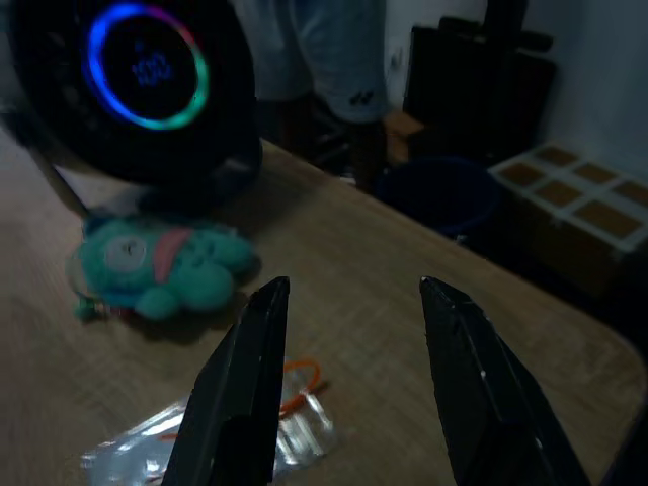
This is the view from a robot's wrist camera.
[request] Where along the depth axis is the surface at (372, 324), counting from the camera? Answer in a sentence.
[reply] Looking through the camera, the surface at (372, 324) is about 0.252 m away.
[request] Report the depth value at the surface at (129, 25). Answer in a sentence.
[reply] Judging by eye, the surface at (129, 25) is 0.247 m from the camera.
[request] I'd like the distance from the camera to the surface at (114, 172). Answer in a sentence.
[reply] In this image, the depth of the surface at (114, 172) is roughly 0.249 m.
[request] Range to the surface at (318, 309)? Tell me briefly.
[reply] The depth of the surface at (318, 309) is 0.263 m.
[request] What's the as-the-crow-flies distance from the surface at (372, 324) to the surface at (129, 25)? Answer in a sentence.
[reply] The distance from the surface at (372, 324) to the surface at (129, 25) is 0.236 m.
[request] Could you work out the distance between the surface at (90, 275) and the surface at (14, 313)? Answer in a sentence.
[reply] A string stretched from the surface at (90, 275) to the surface at (14, 313) would measure 0.085 m.
